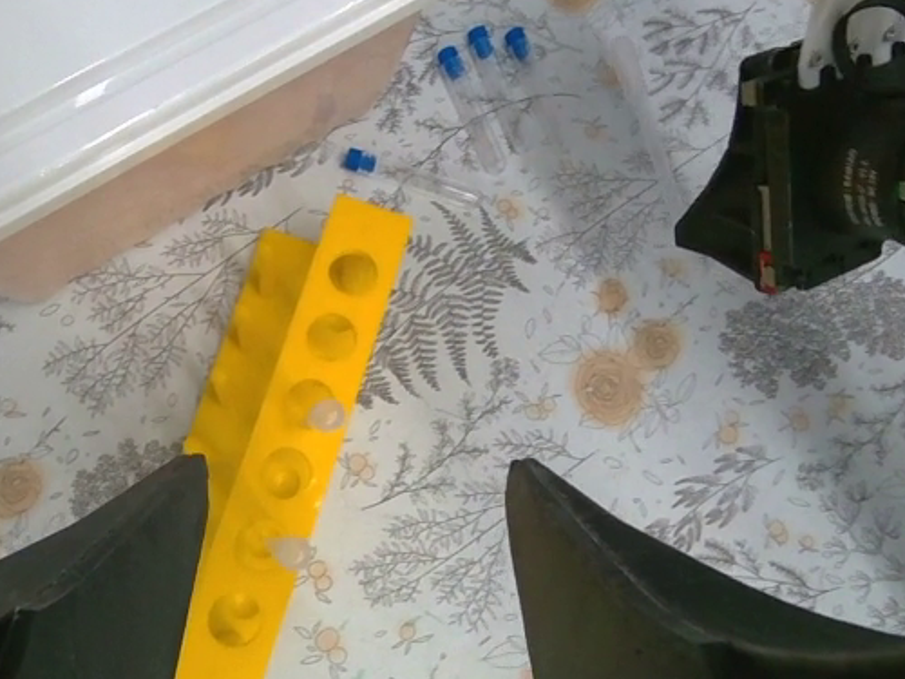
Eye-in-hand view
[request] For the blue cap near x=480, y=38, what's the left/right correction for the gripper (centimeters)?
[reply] 7.0 centimeters right
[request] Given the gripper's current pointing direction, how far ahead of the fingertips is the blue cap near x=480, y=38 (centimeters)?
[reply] roughly 38.5 centimeters
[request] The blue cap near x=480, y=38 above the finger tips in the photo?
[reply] yes
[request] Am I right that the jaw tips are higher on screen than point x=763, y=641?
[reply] yes
